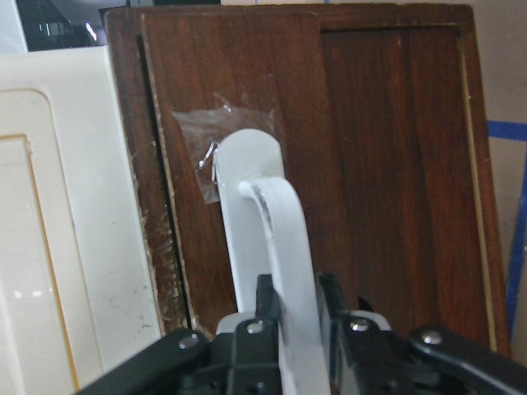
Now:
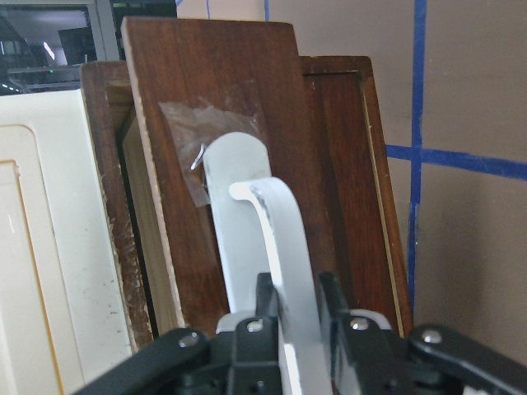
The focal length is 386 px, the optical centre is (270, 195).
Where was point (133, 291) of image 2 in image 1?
[170, 302]
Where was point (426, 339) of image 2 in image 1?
on the gripper
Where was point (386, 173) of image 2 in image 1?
[486, 157]
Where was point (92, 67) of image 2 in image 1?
[121, 14]
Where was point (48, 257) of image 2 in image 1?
[67, 257]
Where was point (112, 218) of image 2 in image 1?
[145, 210]
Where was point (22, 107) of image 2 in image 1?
[35, 67]
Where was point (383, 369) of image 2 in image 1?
on the gripper
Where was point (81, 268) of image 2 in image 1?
[107, 271]
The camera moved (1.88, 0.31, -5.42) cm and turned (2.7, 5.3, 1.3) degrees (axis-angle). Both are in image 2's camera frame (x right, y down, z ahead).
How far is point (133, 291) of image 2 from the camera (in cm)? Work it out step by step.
Same point in image 1: (170, 302)
Lens distortion: small
Without the rotation = (170, 302) rotated by (-2.7, -5.3, -1.3) degrees = (132, 328)
Shift in y = 328 - 291 = 37 px
Pixels from centre = 328 - 195 = 133 px
Depth = (focal length * move down - pixels from centre * move ahead) / shift = (386 * 0.31 - 133 * (-5.42)) / 37 = (119.66 - (-720.86)) / 37 = 840.52 / 37 = 22.7 cm
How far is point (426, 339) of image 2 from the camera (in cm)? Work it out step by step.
Same point in image 1: it moves with the camera, so can't triangulate
Estimated depth ~ 10.3 cm
